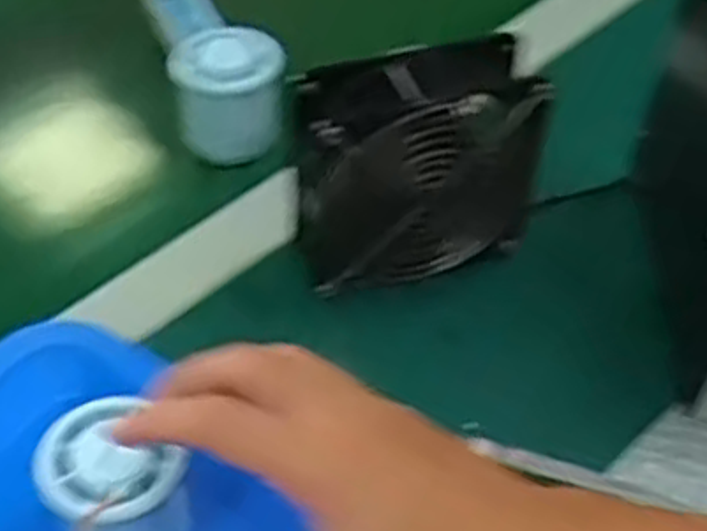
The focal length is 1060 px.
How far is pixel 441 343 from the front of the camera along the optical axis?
560mm

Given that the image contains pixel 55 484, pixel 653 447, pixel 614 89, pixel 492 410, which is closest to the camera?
pixel 55 484

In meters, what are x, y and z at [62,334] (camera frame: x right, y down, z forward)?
(-0.135, 0.032, 0.489)

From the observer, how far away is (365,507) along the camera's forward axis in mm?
342

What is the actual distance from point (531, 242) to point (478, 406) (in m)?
0.095

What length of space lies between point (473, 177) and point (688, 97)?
0.661 feet

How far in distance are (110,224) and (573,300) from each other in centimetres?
78.8

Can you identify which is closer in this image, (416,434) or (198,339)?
(416,434)

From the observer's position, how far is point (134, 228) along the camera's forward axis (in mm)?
1240

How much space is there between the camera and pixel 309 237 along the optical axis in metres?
0.575

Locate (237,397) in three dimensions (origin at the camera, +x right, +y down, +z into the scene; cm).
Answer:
(-4.0, 4.5, 36.0)

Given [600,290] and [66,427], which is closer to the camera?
[66,427]

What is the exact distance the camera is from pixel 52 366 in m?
0.487

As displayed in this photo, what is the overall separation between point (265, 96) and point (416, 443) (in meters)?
0.301

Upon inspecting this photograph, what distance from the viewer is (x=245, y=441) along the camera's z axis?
13.77 inches

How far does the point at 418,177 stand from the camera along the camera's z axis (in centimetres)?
52.7

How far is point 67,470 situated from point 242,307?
147 mm

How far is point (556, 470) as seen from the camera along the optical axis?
0.484 metres

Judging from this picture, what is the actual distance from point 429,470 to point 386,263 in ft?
0.735

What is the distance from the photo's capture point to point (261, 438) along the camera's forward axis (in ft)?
1.149

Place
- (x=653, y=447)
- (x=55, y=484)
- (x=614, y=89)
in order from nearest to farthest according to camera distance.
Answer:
(x=55, y=484)
(x=653, y=447)
(x=614, y=89)

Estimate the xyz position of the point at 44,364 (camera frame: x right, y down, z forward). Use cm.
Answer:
(-14.3, 4.6, 48.7)

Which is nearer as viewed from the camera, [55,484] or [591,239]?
[55,484]
